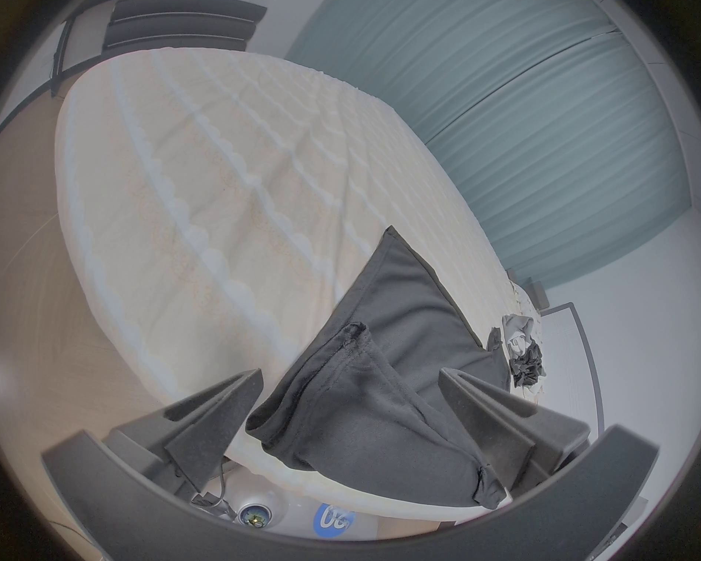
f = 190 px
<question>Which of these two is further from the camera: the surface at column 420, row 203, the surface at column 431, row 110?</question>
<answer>the surface at column 431, row 110</answer>
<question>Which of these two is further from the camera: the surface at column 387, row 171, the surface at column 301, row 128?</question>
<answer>the surface at column 387, row 171</answer>
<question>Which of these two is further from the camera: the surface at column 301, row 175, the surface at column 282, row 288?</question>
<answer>the surface at column 301, row 175</answer>
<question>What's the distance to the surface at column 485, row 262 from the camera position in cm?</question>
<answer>73.2 centimetres</answer>
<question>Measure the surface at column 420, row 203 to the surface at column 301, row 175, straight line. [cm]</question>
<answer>32.6 centimetres</answer>
